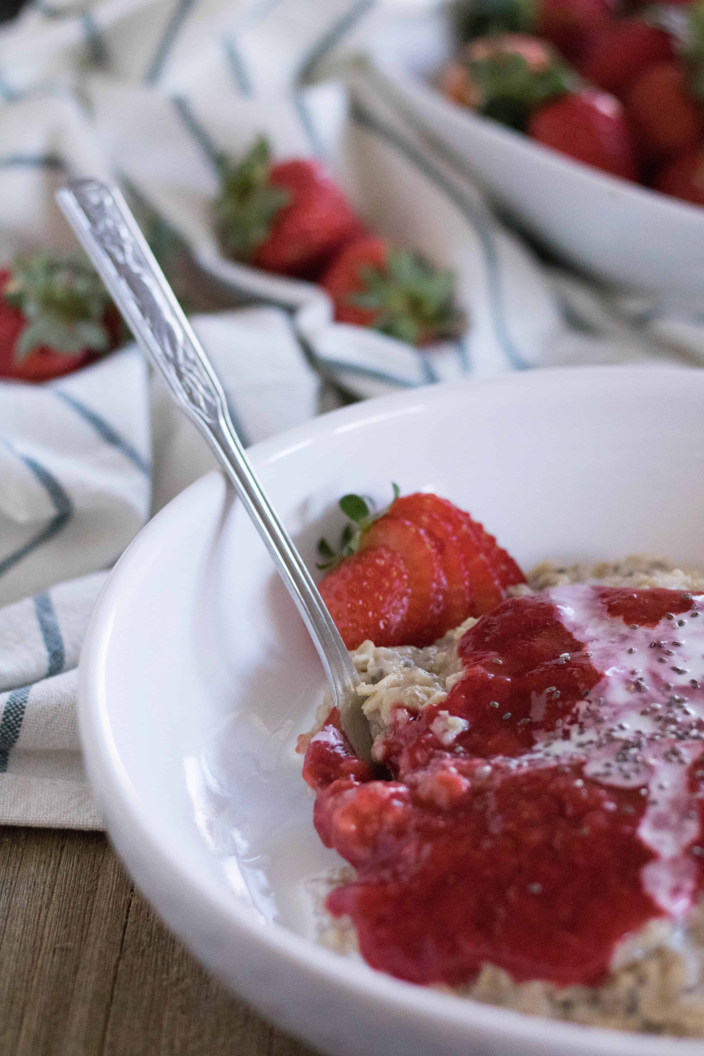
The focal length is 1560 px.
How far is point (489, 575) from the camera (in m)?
0.33
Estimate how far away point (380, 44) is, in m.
0.50
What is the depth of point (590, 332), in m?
0.46
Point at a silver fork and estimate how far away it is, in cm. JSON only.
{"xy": [204, 408], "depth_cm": 32.4}
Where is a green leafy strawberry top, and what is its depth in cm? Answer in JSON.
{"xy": [246, 202], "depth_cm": 45.6}
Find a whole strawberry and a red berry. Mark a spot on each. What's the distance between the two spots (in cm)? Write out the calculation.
Whole strawberry: at (281, 213), depth ≈ 45.0 cm
Red berry: at (421, 574), depth ≈ 32.1 cm
Offset across the image ≈ 10.6 cm
Depth offset = 45.0 − 32.1 = 12.9 cm
Straight-line distance = √(offset across the image² + depth offset²) = √(10.6² + 12.9²) = 16.7 cm
